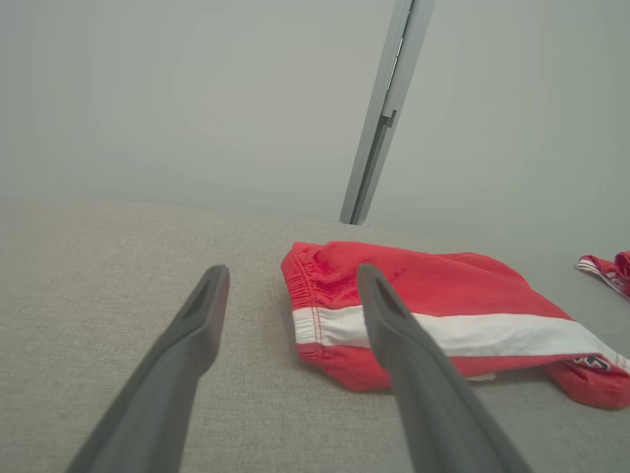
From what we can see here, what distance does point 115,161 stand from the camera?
0.647 meters

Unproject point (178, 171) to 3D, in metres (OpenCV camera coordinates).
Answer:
(-0.290, -0.138, 0.678)

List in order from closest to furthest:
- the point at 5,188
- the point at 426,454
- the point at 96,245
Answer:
1. the point at 426,454
2. the point at 96,245
3. the point at 5,188

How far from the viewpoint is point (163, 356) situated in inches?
2.66

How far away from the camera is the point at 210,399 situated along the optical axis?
0.189 m

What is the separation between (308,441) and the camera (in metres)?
0.180

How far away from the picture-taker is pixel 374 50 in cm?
63.2

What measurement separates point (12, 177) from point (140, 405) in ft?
2.757

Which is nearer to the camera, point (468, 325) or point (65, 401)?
point (65, 401)

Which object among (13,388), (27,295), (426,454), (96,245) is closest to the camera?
(426,454)

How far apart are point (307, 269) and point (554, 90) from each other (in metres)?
0.783

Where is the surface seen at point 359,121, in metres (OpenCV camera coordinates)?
(0.095, -0.241, 0.691)

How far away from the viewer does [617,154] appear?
796 mm

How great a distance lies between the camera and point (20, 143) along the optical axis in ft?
1.969

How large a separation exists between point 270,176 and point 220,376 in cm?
56.2

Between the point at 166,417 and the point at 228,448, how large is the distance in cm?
13.9

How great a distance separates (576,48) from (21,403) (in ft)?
3.246

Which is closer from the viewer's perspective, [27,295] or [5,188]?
[27,295]

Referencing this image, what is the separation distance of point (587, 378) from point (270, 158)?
2.011ft

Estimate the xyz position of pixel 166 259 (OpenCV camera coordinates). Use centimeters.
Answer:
(-14.4, 2.2, 30.5)

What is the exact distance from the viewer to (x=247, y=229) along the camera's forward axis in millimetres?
394

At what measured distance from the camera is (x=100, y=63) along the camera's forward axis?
56.4cm
